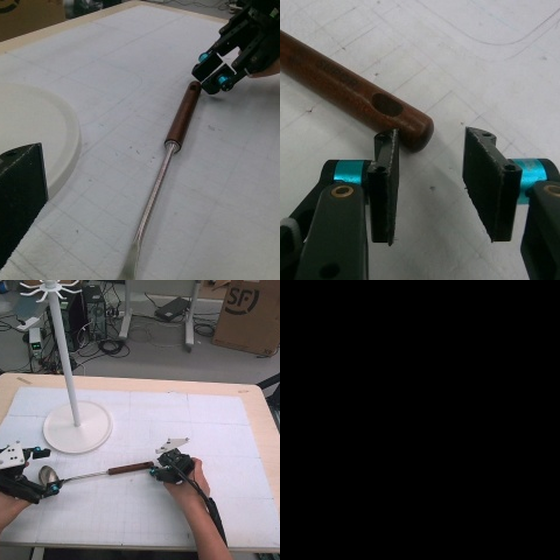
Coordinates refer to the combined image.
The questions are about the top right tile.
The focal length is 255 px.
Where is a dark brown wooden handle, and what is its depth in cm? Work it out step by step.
Pixel: (316, 72)
Endpoints: (304, 84), (322, 54)
Apparent size = √((322 − 304)² + (84 − 54)²) = 35 px
Physical size ≈ 1.7 cm
Distance = focal length × physical size / apparent size = 255 × 1.7 / 35 = 12.4 cm
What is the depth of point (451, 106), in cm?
12.6
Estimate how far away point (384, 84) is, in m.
0.13
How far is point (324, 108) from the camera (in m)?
0.12
